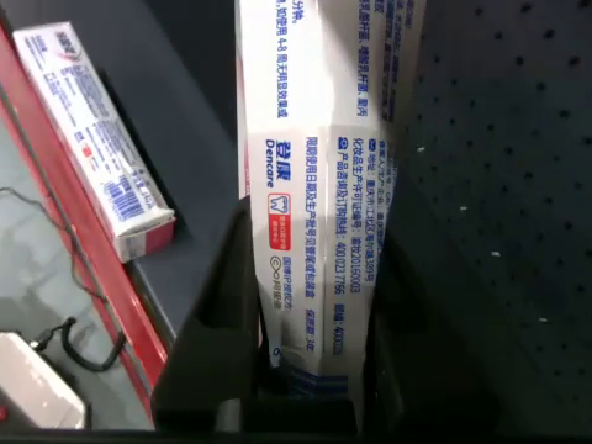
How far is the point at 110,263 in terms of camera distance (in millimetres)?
315

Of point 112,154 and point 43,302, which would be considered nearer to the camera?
point 112,154

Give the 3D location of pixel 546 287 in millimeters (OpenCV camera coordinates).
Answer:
(222, 59, 381)

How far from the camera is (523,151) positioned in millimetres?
357

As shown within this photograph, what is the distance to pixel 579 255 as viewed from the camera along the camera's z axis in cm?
35.0

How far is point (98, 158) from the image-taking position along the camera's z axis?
274 millimetres

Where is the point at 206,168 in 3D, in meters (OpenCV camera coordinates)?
(-0.083, -0.049, 0.368)

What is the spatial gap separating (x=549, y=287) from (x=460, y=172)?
0.424ft

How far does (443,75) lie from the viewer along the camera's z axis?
1.277ft

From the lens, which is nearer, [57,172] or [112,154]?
[112,154]

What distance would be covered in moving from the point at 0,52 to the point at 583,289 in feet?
1.84

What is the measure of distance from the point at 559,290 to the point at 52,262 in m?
1.23

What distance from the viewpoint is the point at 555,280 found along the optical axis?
0.37m

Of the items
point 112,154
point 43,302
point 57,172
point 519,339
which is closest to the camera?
point 112,154

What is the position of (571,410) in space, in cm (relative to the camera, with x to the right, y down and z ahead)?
(25.7, 17.7, 40.4)

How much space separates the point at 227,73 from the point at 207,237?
18.7 centimetres

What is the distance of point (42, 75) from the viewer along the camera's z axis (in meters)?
0.29

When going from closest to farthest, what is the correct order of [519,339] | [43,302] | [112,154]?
[112,154], [519,339], [43,302]

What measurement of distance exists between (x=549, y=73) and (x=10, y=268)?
52.23 inches

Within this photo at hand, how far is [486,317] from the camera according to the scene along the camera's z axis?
0.41m

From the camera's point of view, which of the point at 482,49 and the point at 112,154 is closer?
the point at 112,154

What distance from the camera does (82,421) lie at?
853 millimetres

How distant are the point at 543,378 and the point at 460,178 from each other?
0.680 ft
